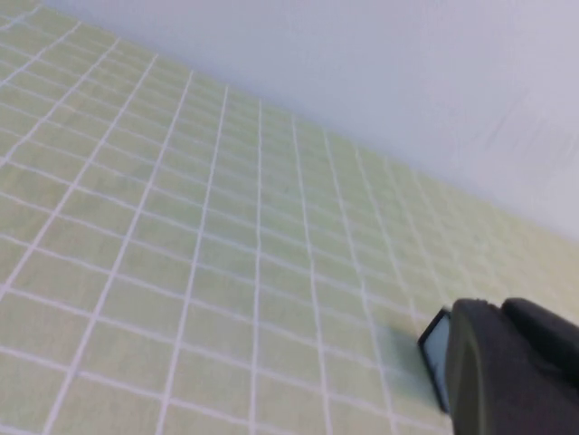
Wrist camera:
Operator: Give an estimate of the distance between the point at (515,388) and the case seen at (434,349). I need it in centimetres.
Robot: 35.4 centimetres.
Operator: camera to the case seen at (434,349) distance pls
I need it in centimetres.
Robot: 41.1 centimetres.
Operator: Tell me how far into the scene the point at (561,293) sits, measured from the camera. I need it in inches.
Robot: 26.6 inches.
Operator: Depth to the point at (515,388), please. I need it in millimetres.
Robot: 74 millimetres.
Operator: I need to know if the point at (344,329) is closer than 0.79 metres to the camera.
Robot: Yes.
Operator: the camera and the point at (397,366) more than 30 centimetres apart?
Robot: Yes.
